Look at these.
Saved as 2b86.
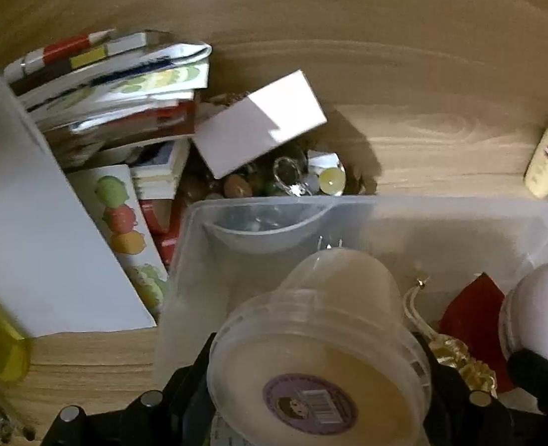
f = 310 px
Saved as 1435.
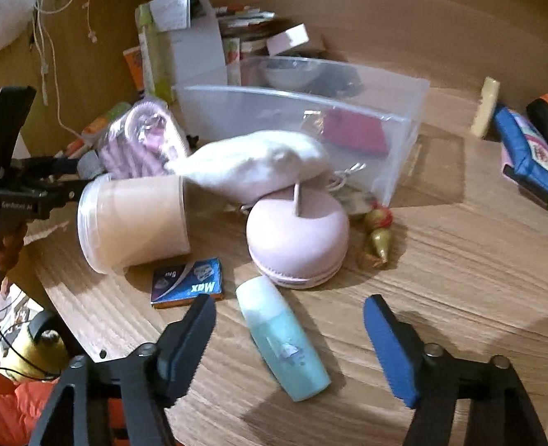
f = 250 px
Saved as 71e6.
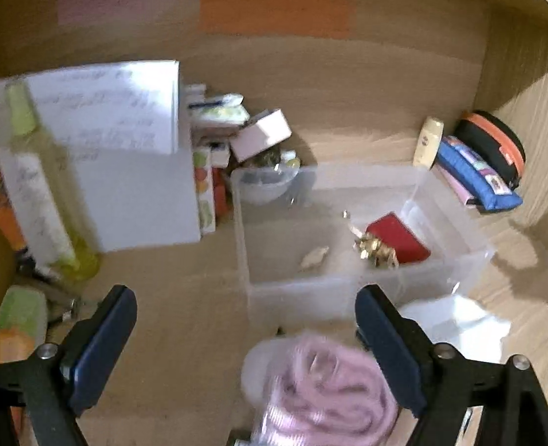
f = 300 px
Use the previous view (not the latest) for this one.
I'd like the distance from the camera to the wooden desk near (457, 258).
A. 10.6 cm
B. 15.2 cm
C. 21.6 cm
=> B.
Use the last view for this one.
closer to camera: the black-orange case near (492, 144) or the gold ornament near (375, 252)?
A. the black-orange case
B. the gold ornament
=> B.
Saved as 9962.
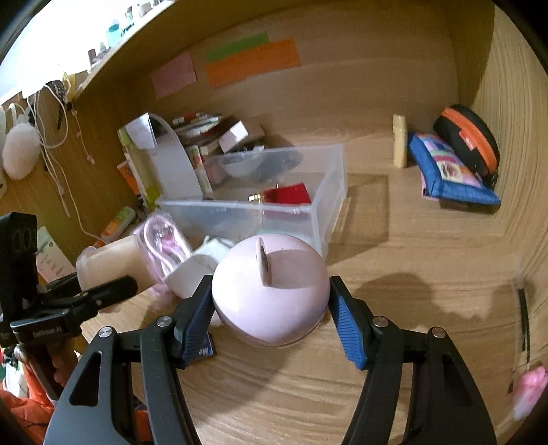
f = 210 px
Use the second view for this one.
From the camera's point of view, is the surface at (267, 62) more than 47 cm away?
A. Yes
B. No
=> B.
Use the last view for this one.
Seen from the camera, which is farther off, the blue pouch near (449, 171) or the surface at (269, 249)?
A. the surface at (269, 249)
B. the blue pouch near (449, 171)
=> B.
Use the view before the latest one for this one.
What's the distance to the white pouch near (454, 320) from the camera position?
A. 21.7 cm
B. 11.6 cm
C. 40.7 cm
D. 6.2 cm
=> A.
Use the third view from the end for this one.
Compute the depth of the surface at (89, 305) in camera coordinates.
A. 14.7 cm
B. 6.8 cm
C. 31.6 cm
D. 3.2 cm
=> A.
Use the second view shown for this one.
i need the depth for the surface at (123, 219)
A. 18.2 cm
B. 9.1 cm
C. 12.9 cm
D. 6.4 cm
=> C.
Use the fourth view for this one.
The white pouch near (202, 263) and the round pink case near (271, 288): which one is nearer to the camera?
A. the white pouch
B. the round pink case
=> B.
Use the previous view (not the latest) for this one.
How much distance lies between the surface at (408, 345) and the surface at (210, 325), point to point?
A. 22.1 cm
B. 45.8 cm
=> A.
